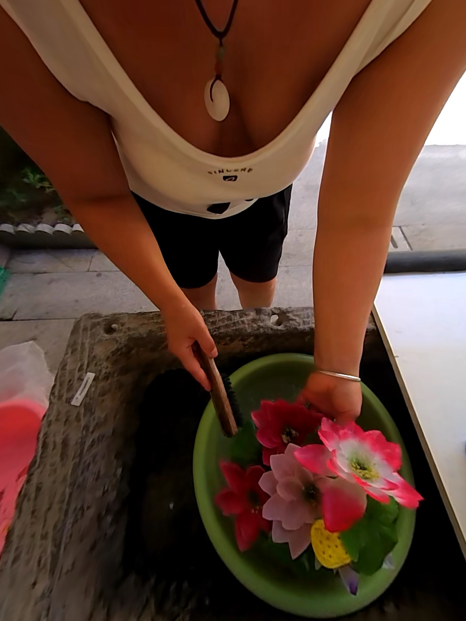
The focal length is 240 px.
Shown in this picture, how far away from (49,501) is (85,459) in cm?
6.2

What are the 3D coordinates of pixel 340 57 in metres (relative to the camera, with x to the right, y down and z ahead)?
(0.083, -0.195, 0.181)

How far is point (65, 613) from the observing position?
1.031ft

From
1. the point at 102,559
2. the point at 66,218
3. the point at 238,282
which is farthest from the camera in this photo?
the point at 66,218

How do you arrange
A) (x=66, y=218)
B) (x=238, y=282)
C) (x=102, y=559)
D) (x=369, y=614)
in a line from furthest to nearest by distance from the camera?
(x=66, y=218) > (x=238, y=282) > (x=102, y=559) > (x=369, y=614)

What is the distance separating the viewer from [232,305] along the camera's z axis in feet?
4.11

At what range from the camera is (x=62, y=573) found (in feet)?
1.07

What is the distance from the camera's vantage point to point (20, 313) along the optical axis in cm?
121.1

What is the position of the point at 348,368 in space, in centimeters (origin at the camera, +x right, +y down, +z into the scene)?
(16.5, 8.3, 33.6)

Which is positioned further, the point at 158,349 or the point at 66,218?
the point at 66,218

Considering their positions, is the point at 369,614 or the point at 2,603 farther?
the point at 369,614

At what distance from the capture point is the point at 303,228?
147.1 centimetres

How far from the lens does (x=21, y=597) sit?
30.4 centimetres

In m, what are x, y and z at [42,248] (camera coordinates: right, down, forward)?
(-1.156, -0.374, 1.431)

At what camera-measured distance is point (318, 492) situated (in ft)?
1.03

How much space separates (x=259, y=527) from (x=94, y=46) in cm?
57.8

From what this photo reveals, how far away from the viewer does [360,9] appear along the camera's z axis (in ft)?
0.53

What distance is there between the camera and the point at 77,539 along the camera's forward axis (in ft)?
1.16

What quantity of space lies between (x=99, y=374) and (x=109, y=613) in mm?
359

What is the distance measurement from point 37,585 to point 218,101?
59.0 cm

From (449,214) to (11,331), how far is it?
254.3 cm

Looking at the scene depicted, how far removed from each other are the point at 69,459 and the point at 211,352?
0.925 feet
